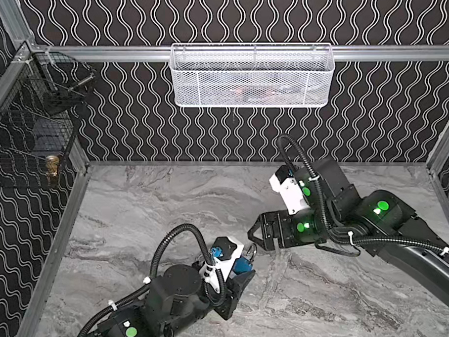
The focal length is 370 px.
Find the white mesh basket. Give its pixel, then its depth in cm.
(305, 82), 88.3 cm
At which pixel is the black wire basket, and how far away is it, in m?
(23, 141), 0.942 m
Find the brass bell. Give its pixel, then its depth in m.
(51, 161), 0.821 m
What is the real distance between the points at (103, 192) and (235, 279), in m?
0.676
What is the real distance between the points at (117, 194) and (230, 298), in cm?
68.0
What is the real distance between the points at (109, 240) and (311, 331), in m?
0.599
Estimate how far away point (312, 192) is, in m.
0.549
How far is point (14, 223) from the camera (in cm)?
89.9
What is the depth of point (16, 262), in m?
0.917
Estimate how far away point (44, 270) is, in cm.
103.3
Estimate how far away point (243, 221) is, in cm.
107.9
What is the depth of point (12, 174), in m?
0.893
